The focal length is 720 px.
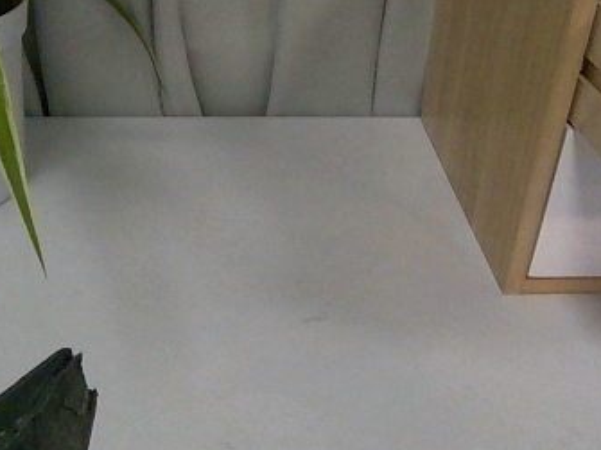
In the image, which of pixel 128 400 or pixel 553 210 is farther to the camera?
pixel 553 210

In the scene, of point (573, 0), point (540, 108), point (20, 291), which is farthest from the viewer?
point (20, 291)

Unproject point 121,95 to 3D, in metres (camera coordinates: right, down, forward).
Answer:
(-0.157, -0.113, 0.631)

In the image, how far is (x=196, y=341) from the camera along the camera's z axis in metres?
0.401

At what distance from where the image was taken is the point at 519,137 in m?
0.412

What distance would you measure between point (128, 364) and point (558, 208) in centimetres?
25.4

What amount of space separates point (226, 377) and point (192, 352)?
0.094 feet

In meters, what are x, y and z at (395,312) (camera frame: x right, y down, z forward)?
(0.057, 0.053, 0.427)

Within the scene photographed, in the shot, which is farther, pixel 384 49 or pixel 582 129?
pixel 384 49

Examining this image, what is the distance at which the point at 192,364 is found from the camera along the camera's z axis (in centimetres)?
38.4

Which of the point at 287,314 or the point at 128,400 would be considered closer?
the point at 128,400

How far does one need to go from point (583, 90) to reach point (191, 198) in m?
0.289

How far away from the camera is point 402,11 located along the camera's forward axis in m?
0.595

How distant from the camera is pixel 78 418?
0.094 meters

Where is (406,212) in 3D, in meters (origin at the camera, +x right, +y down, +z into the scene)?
(0.078, -0.009, 0.526)

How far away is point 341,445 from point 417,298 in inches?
5.03

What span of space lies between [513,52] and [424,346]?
7.07 inches

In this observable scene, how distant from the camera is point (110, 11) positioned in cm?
58.3

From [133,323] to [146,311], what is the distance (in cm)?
1.3

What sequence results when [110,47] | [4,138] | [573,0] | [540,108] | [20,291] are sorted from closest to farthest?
[4,138] < [573,0] < [540,108] < [20,291] < [110,47]

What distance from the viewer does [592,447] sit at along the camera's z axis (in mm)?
342

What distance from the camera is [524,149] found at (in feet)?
1.330

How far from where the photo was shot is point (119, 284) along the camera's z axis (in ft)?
1.451
